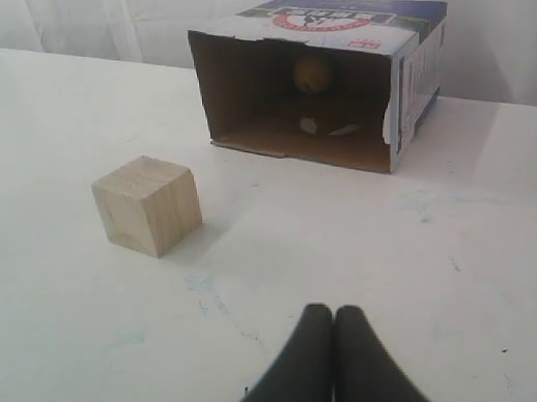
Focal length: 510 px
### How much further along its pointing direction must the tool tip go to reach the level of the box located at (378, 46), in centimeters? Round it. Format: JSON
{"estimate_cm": 43}

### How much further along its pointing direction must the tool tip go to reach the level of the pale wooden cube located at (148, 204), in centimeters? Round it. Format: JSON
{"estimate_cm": 31}

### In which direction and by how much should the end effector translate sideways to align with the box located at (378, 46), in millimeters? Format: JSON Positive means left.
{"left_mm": -53}

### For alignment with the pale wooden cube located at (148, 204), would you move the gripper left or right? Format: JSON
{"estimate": "left"}

